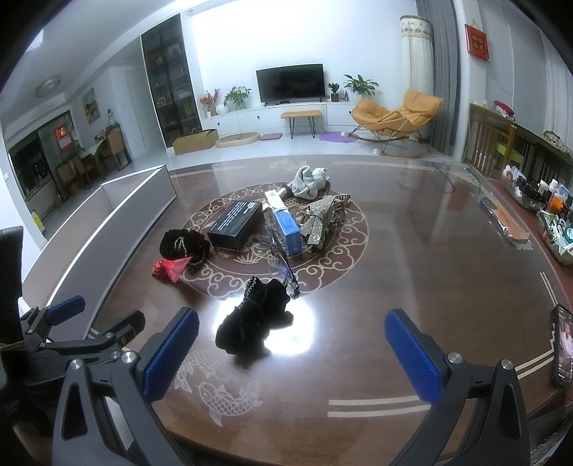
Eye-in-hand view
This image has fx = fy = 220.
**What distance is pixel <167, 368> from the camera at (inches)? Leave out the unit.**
2.9

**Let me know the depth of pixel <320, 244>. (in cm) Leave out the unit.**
34.4

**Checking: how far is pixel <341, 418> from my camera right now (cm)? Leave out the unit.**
17.5

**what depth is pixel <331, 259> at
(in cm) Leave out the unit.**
34.0

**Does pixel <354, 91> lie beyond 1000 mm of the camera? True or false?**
True.

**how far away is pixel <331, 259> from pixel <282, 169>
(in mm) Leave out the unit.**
378

